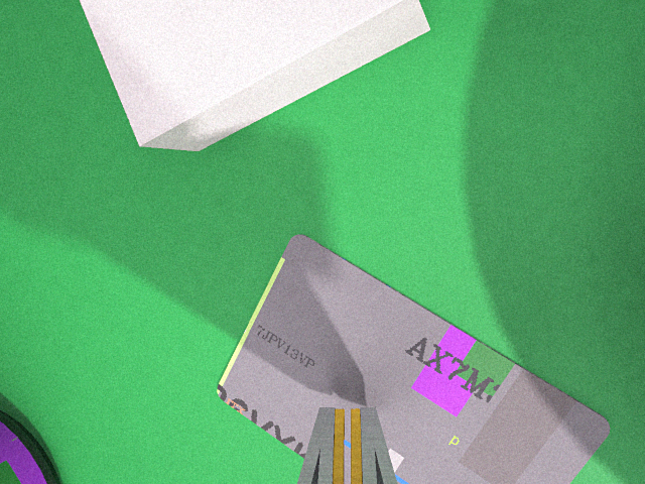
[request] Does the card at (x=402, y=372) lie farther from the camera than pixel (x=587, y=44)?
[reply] yes
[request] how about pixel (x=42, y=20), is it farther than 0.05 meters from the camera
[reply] yes
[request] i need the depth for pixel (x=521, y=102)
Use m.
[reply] About 0.097 meters from the camera.
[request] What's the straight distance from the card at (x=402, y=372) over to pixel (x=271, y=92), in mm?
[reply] My estimate is 73 millimeters.
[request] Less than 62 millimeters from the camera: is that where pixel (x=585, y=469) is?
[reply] no
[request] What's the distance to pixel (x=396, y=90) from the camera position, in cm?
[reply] Somewhere near 10.6 centimeters.
